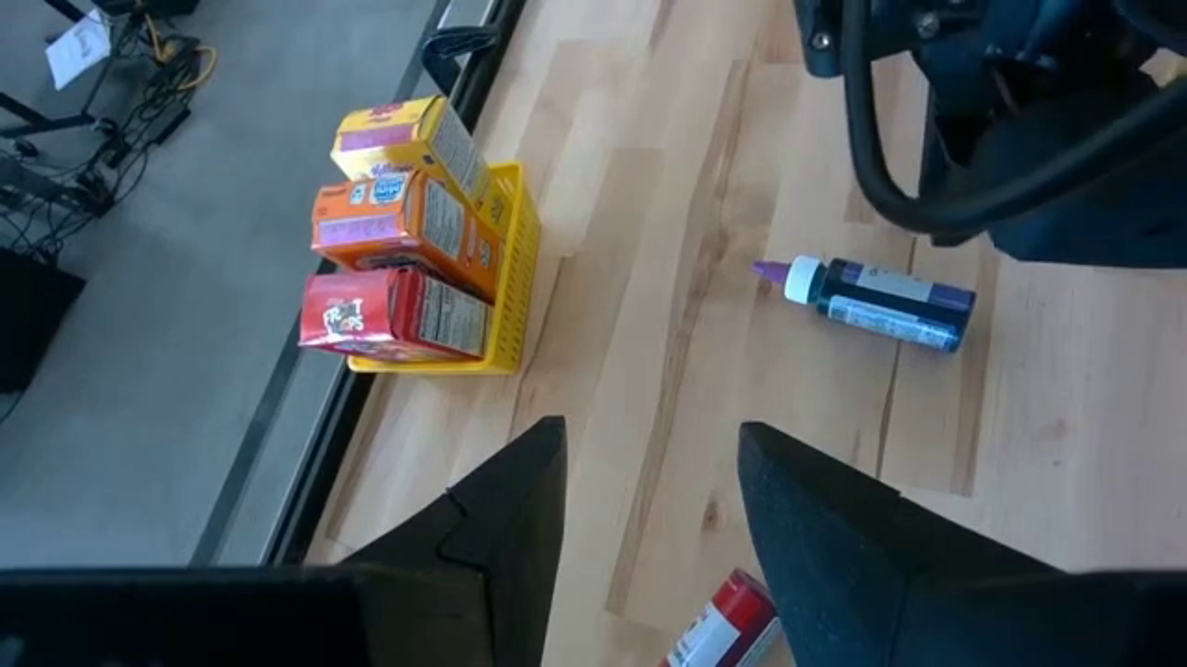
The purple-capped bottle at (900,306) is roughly 33 mm across.
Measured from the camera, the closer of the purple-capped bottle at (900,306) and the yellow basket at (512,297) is the purple-capped bottle.
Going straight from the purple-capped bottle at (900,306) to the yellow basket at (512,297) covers 236 mm.
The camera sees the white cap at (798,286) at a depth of 349 mm.
